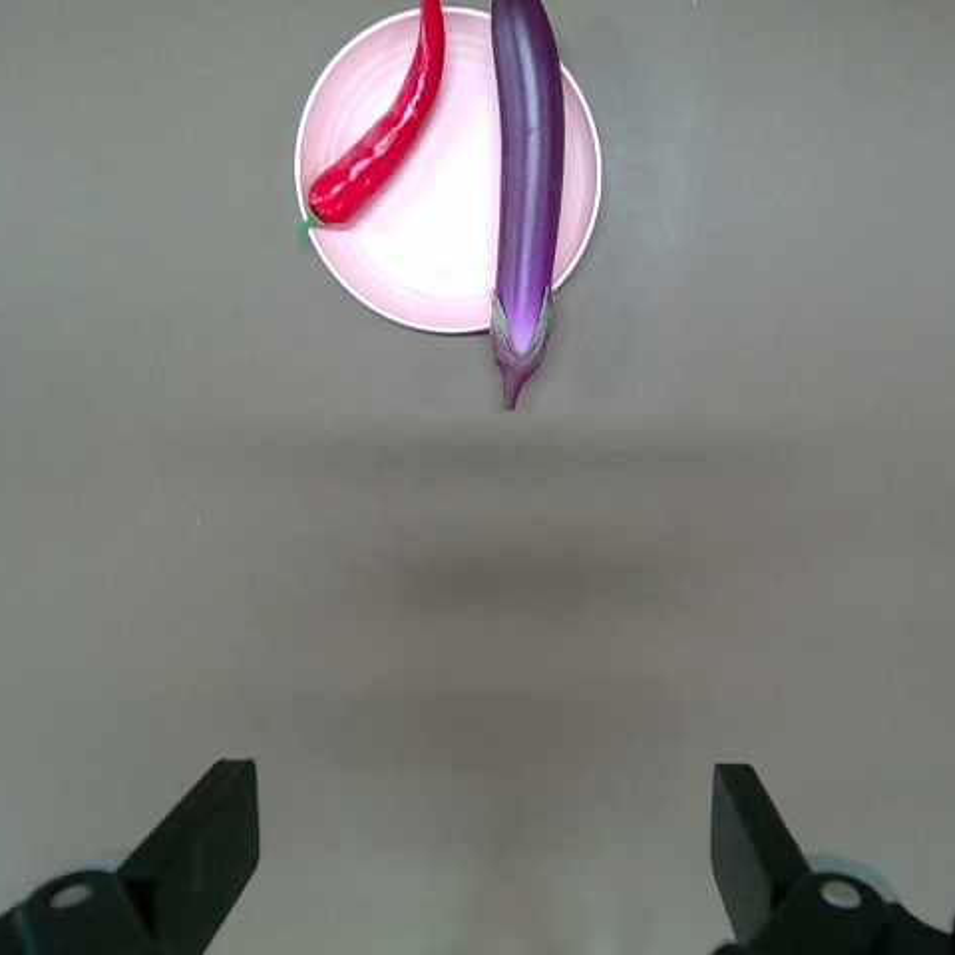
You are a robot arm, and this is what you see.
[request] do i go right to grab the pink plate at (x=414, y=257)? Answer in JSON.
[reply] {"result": false}
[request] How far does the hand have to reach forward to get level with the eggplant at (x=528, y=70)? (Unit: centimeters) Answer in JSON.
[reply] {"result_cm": 31}
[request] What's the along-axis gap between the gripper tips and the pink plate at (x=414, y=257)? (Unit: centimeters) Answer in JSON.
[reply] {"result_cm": 37}
